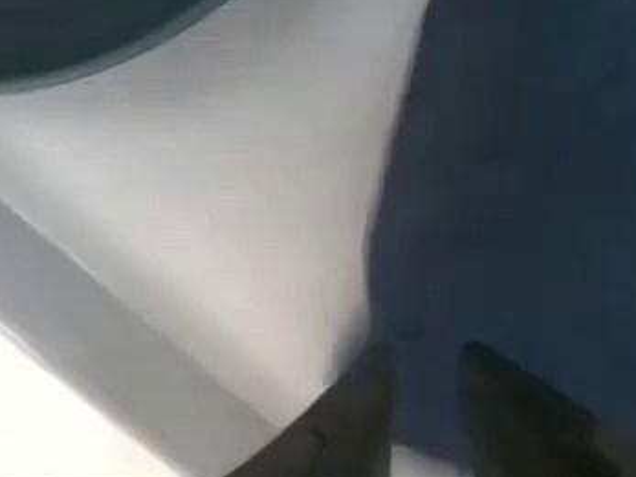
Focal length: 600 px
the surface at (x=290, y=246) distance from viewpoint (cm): 14.6
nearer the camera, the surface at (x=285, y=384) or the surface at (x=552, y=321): surface at (x=552, y=321)
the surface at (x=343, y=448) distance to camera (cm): 6.5
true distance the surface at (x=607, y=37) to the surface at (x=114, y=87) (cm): 10.8
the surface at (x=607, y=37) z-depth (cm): 11.6
